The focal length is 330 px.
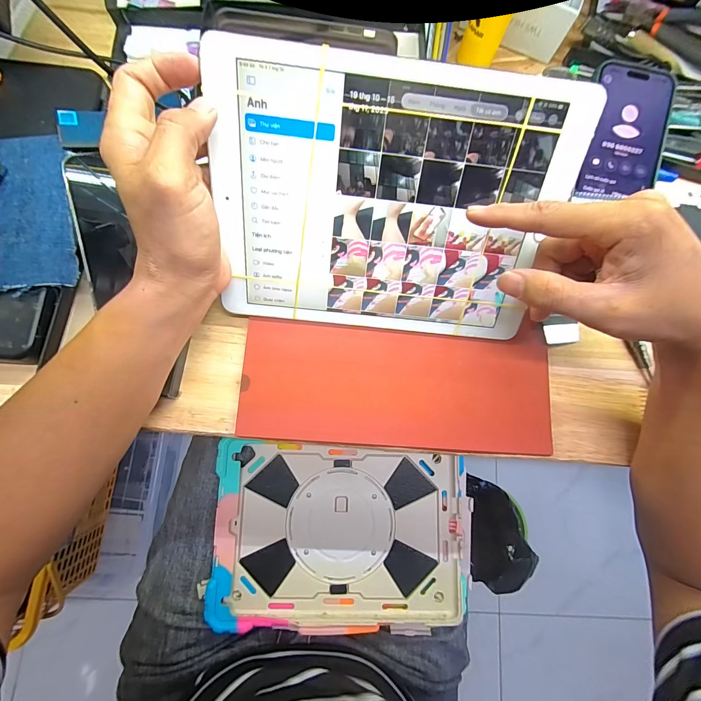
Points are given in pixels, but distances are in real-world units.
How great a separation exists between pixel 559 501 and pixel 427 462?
82.0 cm

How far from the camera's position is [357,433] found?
0.263 metres

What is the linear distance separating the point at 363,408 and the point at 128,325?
6.62 inches

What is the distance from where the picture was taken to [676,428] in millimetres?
220

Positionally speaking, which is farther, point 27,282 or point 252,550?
point 252,550

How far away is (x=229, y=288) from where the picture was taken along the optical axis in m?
0.255

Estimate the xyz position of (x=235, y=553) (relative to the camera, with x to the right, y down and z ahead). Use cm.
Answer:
(-11.6, 20.6, 33.8)

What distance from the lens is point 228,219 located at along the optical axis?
0.756 ft

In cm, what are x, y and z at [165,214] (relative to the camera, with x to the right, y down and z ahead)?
(-9.7, -7.1, 17.4)

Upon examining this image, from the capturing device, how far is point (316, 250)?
24.1 centimetres

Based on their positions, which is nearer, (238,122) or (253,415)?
(238,122)

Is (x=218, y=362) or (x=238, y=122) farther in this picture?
(x=218, y=362)

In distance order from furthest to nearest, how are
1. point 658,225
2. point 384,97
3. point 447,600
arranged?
point 447,600, point 384,97, point 658,225

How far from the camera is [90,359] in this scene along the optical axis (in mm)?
192

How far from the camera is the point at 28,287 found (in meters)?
0.244

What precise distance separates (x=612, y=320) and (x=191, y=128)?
0.829 feet

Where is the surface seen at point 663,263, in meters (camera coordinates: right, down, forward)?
(0.166, -0.046, 0.177)

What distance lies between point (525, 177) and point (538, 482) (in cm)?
100.5

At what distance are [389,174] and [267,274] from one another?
0.362ft

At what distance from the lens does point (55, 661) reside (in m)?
0.809

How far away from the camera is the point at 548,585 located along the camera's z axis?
2.959ft

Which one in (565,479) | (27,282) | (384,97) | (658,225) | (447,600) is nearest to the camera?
(658,225)

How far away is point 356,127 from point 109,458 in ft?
0.874
